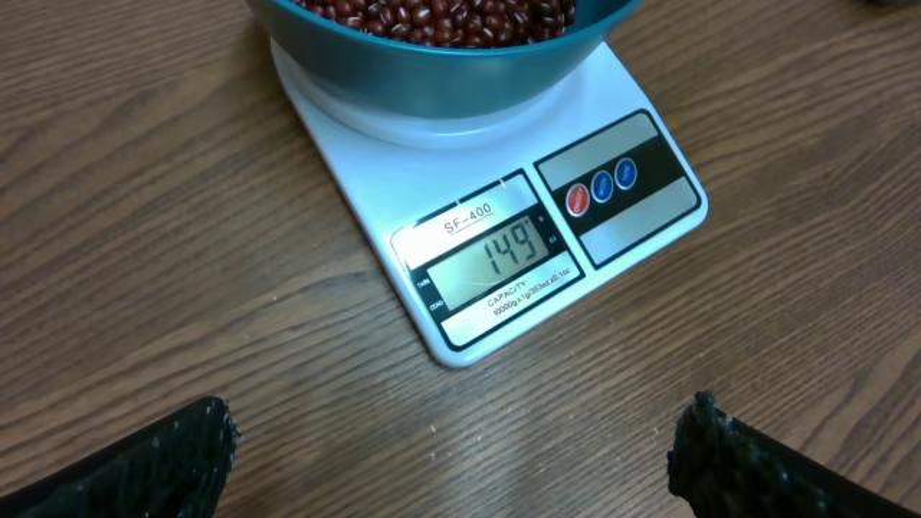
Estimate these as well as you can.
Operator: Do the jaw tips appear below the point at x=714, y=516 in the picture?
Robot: No
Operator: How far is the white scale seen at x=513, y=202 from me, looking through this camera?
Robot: 8.1 inches
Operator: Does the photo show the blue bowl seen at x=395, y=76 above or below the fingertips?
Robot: Above
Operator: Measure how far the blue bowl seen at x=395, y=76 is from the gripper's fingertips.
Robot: 4.0 inches
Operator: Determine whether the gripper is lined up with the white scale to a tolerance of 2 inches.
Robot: Yes
